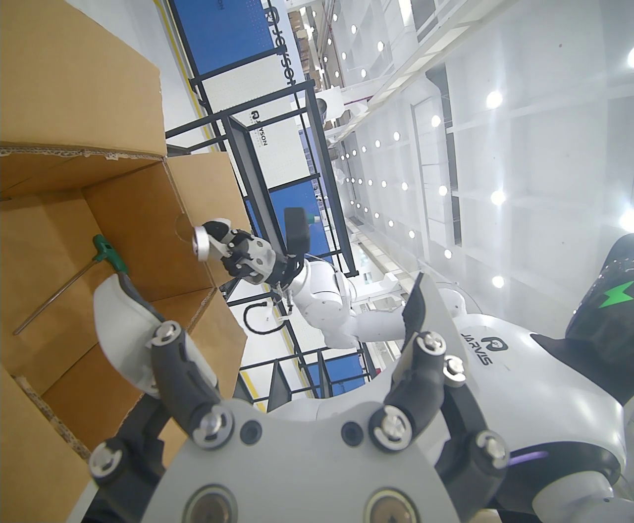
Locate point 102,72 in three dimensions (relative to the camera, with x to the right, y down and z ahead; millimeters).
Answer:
(-200, -193, 214)

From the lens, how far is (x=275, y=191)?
3028 mm

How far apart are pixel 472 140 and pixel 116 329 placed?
18.654 feet

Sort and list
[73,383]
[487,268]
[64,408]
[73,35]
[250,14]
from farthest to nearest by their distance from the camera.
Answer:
[487,268] → [250,14] → [73,383] → [64,408] → [73,35]

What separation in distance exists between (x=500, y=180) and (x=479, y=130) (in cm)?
95.7

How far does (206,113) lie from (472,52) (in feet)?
14.397

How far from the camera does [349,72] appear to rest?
536.7 centimetres

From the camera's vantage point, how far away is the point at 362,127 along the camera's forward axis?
6.406 m

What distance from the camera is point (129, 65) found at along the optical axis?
0.250 m

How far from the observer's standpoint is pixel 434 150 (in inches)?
190.85

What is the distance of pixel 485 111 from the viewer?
12.454ft

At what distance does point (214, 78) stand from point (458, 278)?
5.801 meters

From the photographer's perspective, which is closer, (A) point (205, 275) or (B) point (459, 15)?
(A) point (205, 275)

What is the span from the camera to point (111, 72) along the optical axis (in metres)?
0.226

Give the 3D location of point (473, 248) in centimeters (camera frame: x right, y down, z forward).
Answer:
(351.9, -35.8, 477.7)

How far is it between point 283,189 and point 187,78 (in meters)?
1.551

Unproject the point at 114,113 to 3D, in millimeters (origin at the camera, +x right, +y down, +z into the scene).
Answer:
(-203, -164, 240)

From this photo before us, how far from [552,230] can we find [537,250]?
42.0 cm

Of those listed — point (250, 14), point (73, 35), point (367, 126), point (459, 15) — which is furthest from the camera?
point (367, 126)

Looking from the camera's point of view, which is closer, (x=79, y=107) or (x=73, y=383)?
(x=79, y=107)

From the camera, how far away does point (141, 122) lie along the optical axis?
0.943 ft

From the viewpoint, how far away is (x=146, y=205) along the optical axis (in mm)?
374

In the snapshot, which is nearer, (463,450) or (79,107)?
(463,450)
